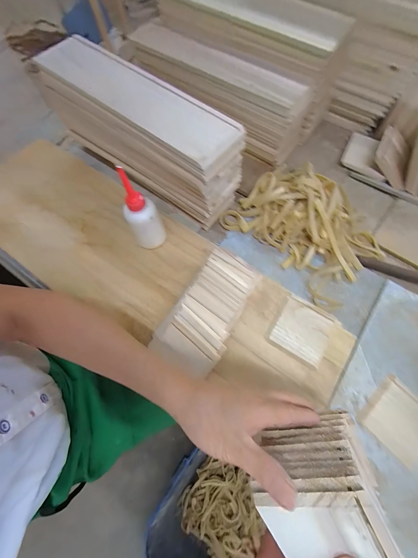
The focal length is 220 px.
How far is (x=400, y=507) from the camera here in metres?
0.31

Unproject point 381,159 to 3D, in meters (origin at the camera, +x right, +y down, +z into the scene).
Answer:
(0.360, -0.250, 0.458)

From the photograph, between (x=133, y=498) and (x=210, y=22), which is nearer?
(x=210, y=22)

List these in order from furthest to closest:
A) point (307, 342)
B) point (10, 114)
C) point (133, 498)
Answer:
point (133, 498), point (10, 114), point (307, 342)

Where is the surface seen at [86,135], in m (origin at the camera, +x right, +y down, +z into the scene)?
(-0.253, -0.296, 0.454)

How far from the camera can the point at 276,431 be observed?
0.823ft

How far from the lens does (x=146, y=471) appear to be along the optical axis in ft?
2.84

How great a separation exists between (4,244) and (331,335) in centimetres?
65.3

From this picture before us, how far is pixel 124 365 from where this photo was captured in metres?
0.26

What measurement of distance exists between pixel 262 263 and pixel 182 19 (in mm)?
536

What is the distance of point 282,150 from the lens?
1.541 ft

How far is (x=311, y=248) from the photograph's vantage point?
16.82 inches

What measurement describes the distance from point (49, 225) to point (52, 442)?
1.274ft

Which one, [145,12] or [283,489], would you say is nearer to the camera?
[283,489]

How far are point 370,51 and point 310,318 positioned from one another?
0.51 metres

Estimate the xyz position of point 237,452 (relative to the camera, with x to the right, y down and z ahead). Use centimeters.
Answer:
(2.4, 14.9, 18.8)

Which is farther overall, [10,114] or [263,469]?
[10,114]

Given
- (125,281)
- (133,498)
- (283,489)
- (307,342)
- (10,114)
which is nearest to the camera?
(283,489)

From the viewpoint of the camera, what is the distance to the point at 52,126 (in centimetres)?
59.5

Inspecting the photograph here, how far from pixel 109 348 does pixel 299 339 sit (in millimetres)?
297

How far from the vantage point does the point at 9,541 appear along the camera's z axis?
0.22 metres

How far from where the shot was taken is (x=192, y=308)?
35.3cm

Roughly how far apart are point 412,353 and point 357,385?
116 millimetres
